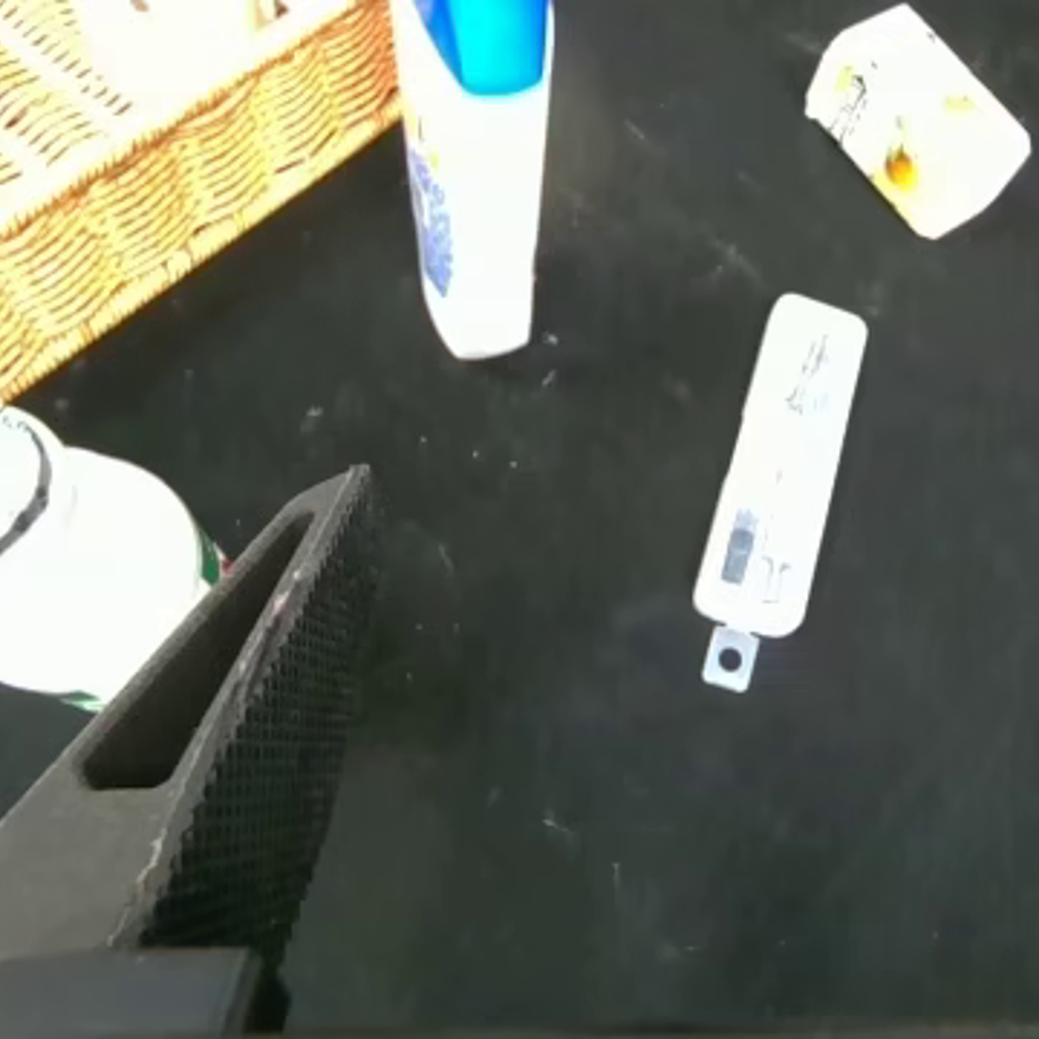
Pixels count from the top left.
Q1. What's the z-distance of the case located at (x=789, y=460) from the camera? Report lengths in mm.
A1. around 328 mm

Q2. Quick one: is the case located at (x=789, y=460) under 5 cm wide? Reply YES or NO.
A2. YES

